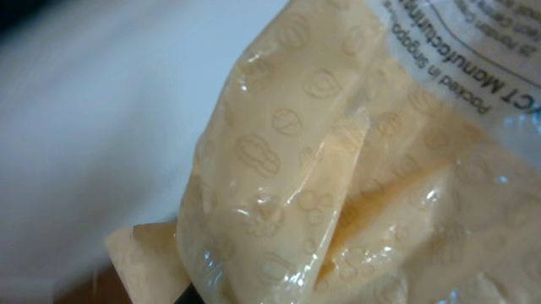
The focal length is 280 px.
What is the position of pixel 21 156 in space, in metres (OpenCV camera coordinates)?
(-0.300, 0.005, 0.326)

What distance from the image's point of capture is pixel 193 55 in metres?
0.328

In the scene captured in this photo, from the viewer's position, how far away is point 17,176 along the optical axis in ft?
1.126

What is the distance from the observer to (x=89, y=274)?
0.586 metres

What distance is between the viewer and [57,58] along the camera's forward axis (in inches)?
10.58

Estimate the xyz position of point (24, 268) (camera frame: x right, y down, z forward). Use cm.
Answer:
(-44.2, 20.9, 48.7)

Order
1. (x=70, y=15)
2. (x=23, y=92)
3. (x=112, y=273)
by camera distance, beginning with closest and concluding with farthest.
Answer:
(x=70, y=15), (x=23, y=92), (x=112, y=273)

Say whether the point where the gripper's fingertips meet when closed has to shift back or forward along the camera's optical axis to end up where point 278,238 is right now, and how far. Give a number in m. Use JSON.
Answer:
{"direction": "back", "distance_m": 0.026}

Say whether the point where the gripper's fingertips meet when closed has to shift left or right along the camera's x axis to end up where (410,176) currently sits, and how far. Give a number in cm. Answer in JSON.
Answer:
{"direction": "right", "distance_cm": 5.3}

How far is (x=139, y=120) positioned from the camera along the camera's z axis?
0.362 metres

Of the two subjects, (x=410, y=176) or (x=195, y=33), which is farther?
(x=195, y=33)

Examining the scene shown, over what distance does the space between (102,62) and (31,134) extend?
0.124 meters

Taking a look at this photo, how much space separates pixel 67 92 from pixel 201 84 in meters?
0.148

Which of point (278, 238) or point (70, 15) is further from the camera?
point (70, 15)

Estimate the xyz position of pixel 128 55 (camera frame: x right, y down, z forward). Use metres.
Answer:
(-0.155, -0.106, 0.296)

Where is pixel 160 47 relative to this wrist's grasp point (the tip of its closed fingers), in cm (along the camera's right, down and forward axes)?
(-12.3, -15.1, 20.9)

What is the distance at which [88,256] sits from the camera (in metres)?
0.547

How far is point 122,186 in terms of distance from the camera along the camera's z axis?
440 millimetres

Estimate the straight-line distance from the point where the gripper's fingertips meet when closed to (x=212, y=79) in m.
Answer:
0.310

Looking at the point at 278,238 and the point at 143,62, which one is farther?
the point at 143,62

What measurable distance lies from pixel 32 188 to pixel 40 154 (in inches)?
2.64

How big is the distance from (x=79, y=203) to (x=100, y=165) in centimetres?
9.1

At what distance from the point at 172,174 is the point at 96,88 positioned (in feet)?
0.667

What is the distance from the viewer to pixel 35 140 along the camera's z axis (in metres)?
0.318

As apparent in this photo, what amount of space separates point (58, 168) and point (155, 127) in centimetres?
13.5

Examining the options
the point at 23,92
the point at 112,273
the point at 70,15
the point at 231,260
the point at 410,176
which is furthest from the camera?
the point at 112,273

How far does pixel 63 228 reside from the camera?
0.452 m
